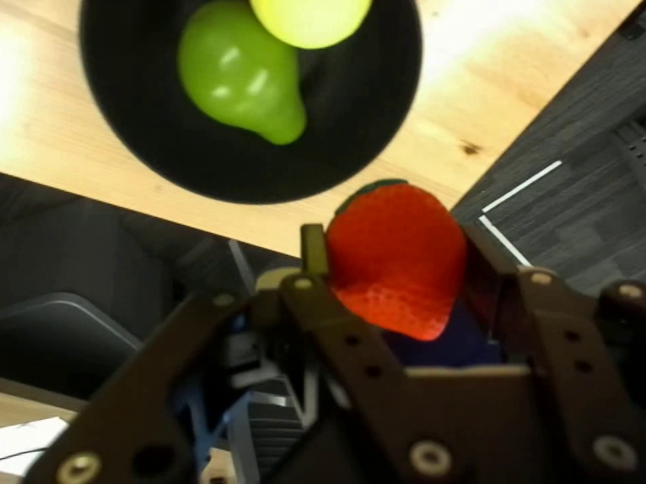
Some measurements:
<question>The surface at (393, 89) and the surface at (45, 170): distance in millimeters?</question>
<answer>248 millimeters</answer>
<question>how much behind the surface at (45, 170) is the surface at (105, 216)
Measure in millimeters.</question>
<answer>881 millimeters</answer>
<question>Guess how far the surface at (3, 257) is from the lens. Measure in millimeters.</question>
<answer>1136 millimeters</answer>
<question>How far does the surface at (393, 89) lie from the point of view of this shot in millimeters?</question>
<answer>280 millimeters</answer>
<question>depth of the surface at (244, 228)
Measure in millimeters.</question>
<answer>395 millimeters</answer>
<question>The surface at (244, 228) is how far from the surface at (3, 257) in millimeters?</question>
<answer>1006 millimeters</answer>
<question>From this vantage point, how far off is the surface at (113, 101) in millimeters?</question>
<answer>263 millimeters</answer>
